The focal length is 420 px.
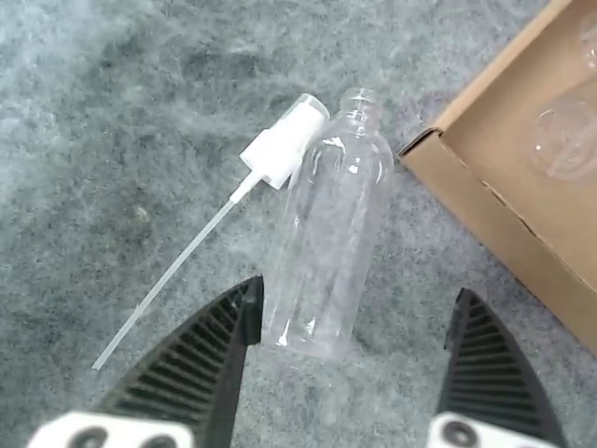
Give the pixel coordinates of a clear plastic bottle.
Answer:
[331, 224]

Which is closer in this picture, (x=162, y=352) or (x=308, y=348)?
(x=162, y=352)

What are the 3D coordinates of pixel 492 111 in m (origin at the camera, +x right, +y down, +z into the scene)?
(0.090, -0.055, 0.204)

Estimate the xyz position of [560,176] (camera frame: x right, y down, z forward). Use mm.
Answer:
(122, -23, 203)

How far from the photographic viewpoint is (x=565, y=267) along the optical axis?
15.4 cm

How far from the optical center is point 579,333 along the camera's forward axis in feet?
0.627

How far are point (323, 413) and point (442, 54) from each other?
0.181 metres

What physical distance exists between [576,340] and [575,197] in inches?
2.67

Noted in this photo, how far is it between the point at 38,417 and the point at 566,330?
0.821 feet

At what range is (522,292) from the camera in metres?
0.201

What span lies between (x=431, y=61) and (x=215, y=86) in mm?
106

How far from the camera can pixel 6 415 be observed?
0.636 feet

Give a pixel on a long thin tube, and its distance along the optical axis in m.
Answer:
(280, 150), 0.191 m

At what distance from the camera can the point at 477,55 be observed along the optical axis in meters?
0.206

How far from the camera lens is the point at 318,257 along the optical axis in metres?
0.200

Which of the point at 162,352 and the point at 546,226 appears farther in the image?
the point at 546,226

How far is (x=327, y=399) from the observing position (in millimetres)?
196

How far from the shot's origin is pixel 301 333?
19.7 centimetres

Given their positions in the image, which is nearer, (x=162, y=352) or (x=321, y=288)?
(x=162, y=352)
